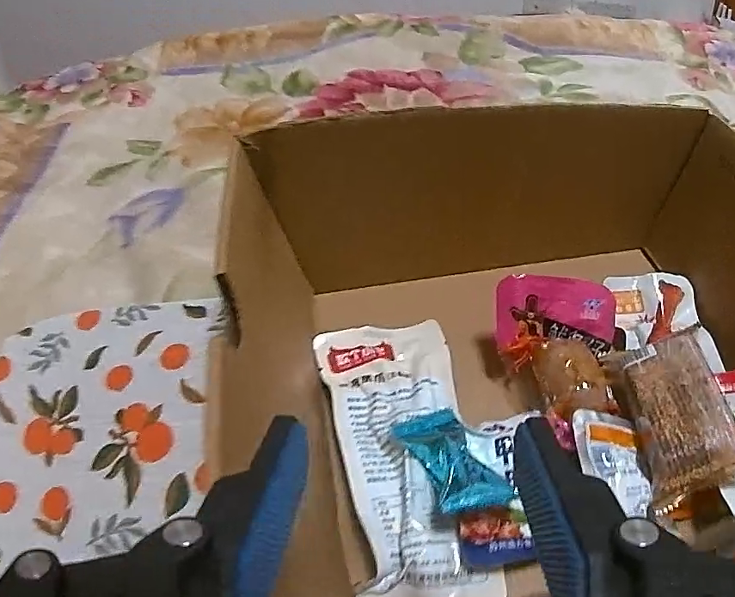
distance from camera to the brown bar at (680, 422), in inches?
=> ~8.9 inches
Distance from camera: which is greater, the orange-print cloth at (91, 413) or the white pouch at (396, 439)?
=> the orange-print cloth
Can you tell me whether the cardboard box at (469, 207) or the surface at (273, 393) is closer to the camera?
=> the surface at (273, 393)
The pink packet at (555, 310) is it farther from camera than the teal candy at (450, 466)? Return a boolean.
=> true
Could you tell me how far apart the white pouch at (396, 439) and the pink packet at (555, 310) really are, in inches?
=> ~4.6 inches
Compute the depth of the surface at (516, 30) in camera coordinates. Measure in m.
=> ~0.742 meters
